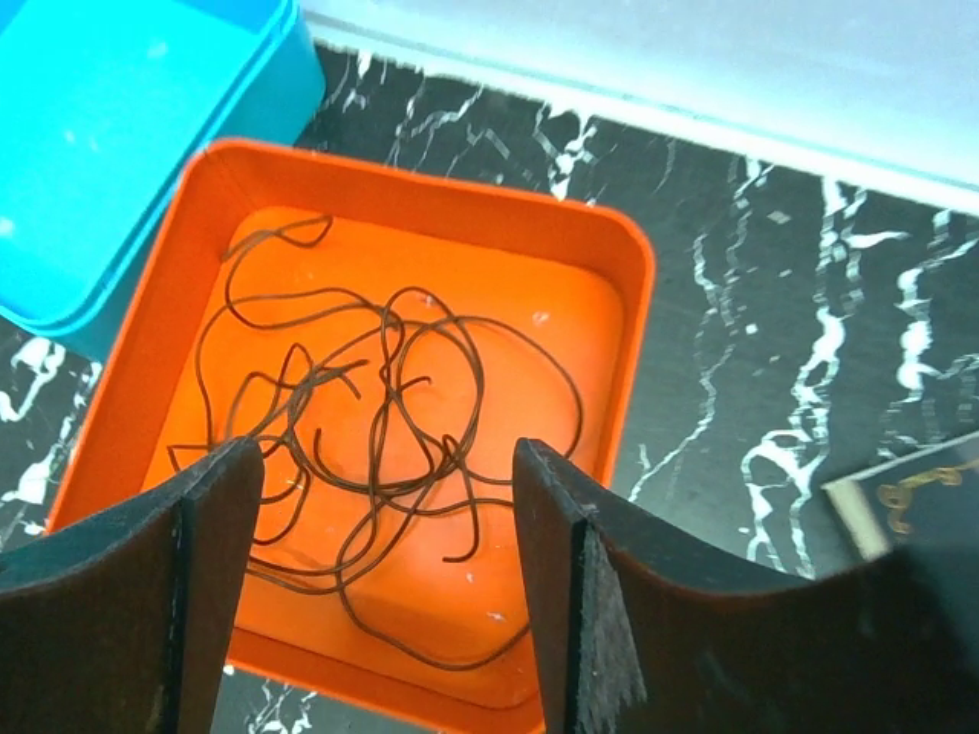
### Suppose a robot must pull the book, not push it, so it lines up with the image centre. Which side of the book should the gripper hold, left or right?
left

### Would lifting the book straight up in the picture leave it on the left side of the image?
no

